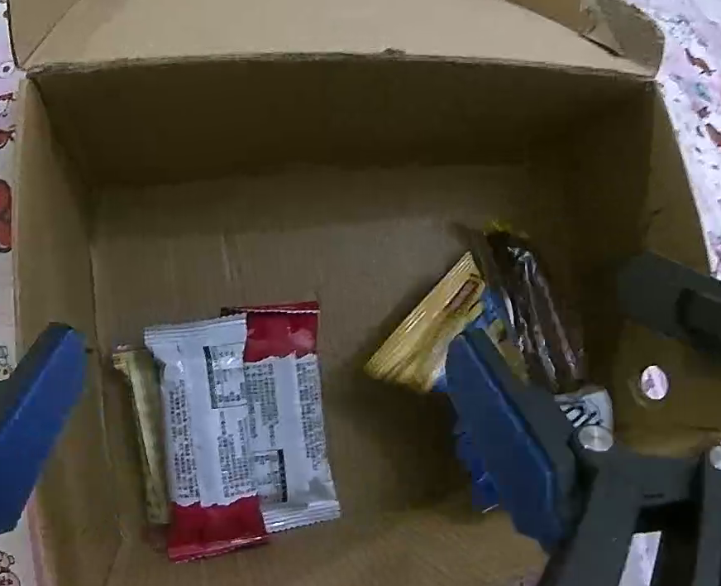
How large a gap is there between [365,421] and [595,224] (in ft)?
0.553

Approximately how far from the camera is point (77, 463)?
14.9 cm

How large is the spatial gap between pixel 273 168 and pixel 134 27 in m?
0.097

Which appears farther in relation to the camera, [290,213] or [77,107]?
[290,213]

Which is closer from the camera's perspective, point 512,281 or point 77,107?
point 77,107

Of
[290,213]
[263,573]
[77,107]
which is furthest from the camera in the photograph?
[290,213]

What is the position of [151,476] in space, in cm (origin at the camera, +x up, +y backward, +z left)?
(-8.2, -19.6, 8.4)

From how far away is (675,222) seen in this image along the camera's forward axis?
0.221 meters

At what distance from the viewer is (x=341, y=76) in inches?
6.50

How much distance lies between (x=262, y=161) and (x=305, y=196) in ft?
0.104

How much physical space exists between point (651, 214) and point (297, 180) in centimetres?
18.8

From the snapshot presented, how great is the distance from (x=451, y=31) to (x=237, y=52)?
99 millimetres

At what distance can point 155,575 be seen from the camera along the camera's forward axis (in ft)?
0.545

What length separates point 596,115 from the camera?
0.241 metres

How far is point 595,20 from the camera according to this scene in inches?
9.47

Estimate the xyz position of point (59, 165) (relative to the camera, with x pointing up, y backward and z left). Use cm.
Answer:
(4.3, -15.6, 10.7)

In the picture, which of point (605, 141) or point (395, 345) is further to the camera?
point (605, 141)

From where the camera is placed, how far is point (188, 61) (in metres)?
0.137

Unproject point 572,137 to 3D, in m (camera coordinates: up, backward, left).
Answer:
(0.082, -0.267, -0.125)

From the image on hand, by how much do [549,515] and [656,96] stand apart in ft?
0.740

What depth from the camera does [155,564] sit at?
177 millimetres

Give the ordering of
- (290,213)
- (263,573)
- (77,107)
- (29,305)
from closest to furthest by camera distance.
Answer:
(29,305) < (77,107) < (263,573) < (290,213)

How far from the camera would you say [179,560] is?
183 millimetres
